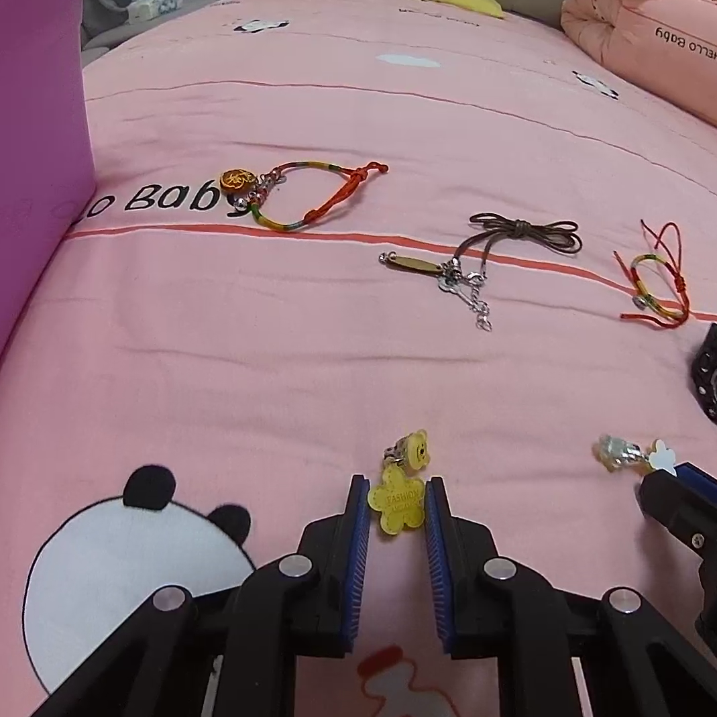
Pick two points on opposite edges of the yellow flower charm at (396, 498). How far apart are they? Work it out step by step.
Real size ≈ 3.2 cm
Endpoints: (394, 535), (402, 437)
Size in the image = √((402 − 394)² + (535 − 437)²) = 98 px
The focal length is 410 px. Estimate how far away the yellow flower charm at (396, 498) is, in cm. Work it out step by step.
Distance from the camera = focal length × real size / size in the image = 410 × 3.2 / 98 = 13.4 cm
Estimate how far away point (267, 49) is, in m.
0.367
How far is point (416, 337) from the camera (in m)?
0.164
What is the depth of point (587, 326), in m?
0.187
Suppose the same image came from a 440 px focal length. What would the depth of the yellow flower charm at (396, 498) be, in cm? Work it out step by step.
Distance from the camera = focal length × real size / size in the image = 440 × 3.2 / 98 = 14.4 cm
